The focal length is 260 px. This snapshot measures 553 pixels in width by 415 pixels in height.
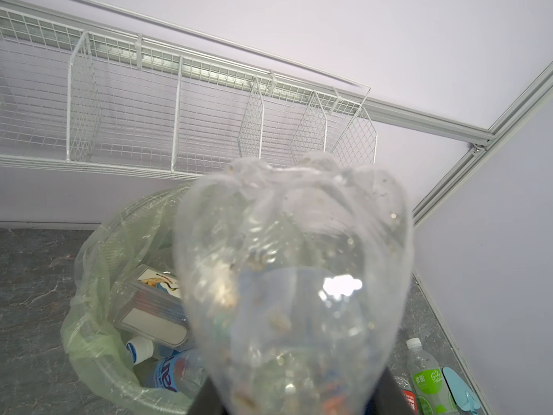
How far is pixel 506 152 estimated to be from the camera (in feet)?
2.097

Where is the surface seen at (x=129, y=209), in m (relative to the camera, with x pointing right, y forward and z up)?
(-0.172, 0.324, -0.001)

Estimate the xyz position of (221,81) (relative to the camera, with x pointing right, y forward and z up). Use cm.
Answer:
(-8.9, 43.2, 19.4)

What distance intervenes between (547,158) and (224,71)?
0.731 m

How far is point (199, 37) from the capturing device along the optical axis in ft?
1.285

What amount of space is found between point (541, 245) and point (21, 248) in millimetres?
1104

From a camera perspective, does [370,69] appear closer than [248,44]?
No

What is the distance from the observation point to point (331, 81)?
0.479 metres

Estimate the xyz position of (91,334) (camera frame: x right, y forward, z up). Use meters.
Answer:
(-0.157, 0.239, -0.101)

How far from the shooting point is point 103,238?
0.291 metres

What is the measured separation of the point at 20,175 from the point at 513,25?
0.948m

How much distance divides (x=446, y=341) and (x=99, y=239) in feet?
2.719

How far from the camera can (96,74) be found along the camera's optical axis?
40.4cm

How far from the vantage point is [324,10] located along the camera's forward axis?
0.394m

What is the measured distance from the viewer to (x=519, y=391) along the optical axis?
0.605 m

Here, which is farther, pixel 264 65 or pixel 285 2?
pixel 264 65

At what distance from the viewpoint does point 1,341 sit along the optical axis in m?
0.449

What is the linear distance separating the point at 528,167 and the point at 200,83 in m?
0.763

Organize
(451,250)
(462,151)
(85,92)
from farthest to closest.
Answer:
(451,250) > (462,151) > (85,92)

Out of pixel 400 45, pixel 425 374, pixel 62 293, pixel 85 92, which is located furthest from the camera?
pixel 425 374

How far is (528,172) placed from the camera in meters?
0.595

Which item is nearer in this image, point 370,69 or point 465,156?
point 370,69

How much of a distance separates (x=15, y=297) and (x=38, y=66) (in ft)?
1.189
